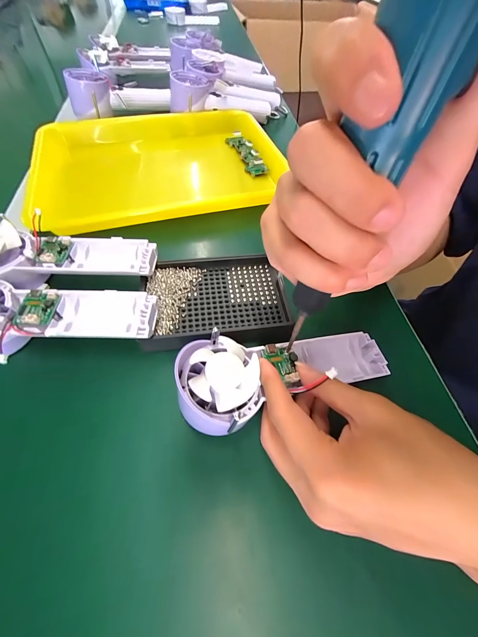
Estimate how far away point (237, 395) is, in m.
0.19
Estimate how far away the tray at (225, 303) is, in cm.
24.4
